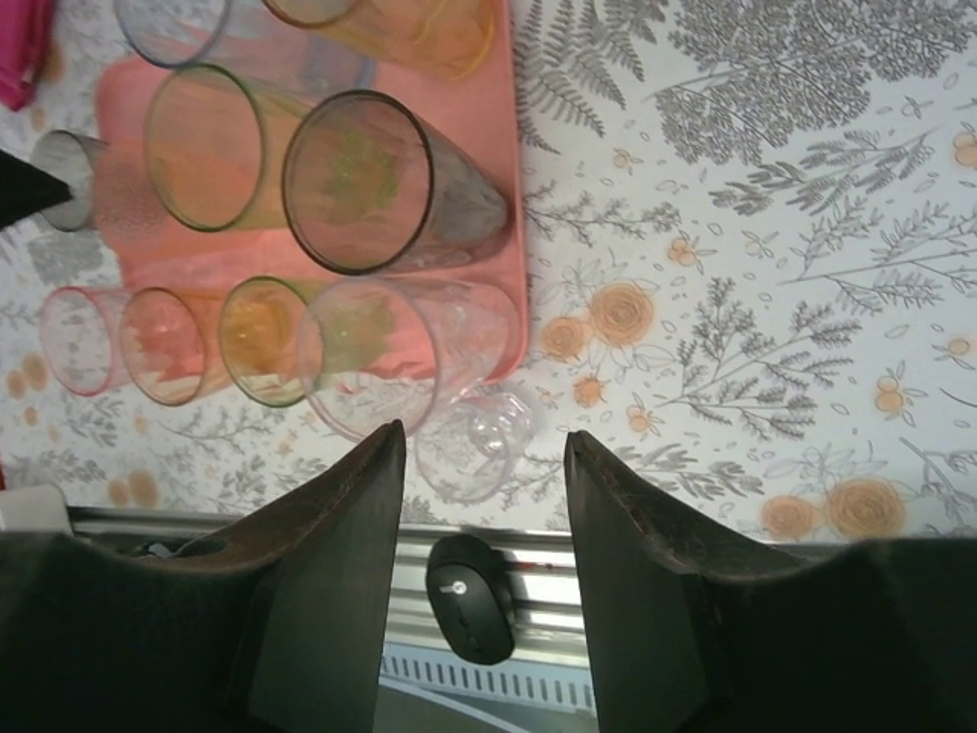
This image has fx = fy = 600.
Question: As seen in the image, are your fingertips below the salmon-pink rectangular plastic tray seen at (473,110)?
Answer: yes

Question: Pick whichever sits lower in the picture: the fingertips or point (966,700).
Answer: point (966,700)

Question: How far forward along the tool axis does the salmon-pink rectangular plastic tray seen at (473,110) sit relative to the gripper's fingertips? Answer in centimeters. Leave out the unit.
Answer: 29.7

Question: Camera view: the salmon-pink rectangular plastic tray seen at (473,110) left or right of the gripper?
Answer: left

